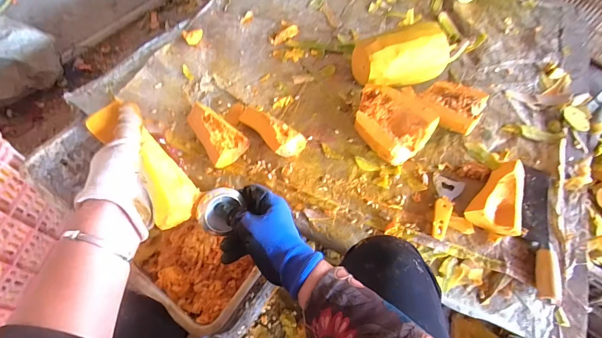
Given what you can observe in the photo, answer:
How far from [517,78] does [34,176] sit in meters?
1.09

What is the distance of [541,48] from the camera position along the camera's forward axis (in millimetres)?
843

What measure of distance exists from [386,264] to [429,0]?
860 millimetres

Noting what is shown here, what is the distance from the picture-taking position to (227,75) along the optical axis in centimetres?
76.0

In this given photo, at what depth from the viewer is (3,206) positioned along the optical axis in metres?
0.66

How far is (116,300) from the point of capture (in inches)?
11.54

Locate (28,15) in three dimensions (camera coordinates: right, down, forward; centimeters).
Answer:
(-108.9, -61.4, 130.1)

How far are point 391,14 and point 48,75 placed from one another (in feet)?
3.71

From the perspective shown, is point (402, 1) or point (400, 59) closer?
point (400, 59)

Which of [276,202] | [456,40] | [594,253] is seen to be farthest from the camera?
[456,40]

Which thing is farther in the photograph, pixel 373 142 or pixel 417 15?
pixel 417 15

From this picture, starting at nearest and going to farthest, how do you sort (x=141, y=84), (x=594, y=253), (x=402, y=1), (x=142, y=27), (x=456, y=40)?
(x=594, y=253) → (x=141, y=84) → (x=456, y=40) → (x=402, y=1) → (x=142, y=27)

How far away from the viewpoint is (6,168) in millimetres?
646

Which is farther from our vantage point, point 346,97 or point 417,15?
point 417,15

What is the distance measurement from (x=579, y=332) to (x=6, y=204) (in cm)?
105.7

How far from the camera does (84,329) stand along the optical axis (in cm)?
25.8

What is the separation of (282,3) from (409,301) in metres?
0.84

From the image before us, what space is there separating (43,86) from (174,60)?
0.65 meters

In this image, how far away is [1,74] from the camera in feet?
3.26

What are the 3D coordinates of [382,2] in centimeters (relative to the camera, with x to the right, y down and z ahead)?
(23.5, -48.0, 93.6)

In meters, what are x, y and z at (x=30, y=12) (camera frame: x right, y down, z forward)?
(-1.086, -0.629, 1.306)

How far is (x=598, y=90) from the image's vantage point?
3.417ft

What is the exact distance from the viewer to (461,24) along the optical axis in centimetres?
88.5
